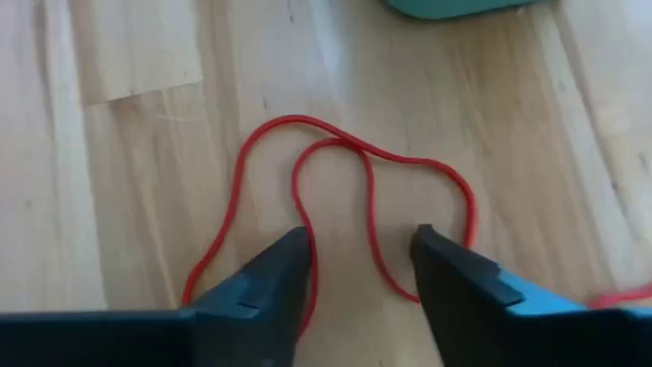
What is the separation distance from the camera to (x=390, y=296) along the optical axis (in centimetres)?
10.4

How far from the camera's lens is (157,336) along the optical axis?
3.5cm

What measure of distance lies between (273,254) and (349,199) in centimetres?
3.5

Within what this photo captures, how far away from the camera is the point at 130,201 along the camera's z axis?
0.105 meters

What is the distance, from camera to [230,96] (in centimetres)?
11.0

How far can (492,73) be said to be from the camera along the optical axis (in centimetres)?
11.4

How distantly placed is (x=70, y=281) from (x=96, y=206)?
0.024 meters

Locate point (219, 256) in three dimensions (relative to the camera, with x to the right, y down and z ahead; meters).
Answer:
(-0.035, 0.023, 0.104)

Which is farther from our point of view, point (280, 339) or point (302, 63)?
point (302, 63)

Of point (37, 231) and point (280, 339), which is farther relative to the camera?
point (37, 231)

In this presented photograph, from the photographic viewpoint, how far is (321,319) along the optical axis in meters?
0.102

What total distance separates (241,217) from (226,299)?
0.155 feet

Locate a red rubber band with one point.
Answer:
(356, 144)

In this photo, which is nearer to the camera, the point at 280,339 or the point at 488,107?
the point at 280,339

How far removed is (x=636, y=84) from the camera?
11.5cm

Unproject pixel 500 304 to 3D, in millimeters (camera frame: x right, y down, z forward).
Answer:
(31, 22, 60)

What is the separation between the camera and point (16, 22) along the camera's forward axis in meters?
0.111

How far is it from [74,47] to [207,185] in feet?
0.216
